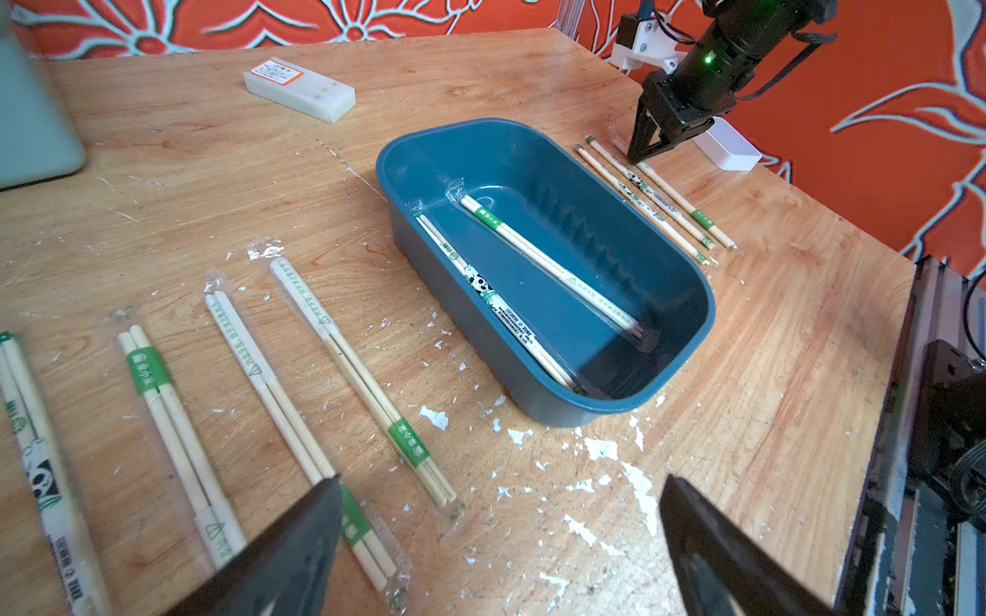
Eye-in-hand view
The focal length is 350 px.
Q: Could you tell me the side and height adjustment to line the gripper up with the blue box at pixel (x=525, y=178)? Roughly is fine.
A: Right: 3 cm; up: 3 cm.
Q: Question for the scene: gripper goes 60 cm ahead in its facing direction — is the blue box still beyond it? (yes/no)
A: No.
